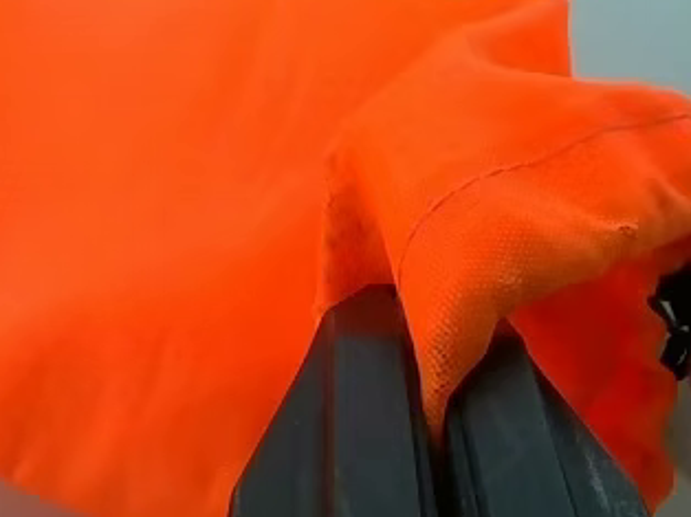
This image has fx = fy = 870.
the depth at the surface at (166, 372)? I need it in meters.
0.111 m

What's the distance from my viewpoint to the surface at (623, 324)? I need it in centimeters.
11.7 cm

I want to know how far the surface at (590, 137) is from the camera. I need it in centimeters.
9.3 cm

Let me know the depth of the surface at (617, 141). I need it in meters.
0.094 m

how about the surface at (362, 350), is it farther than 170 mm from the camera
nope

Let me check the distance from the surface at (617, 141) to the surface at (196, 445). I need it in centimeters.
6.1 cm

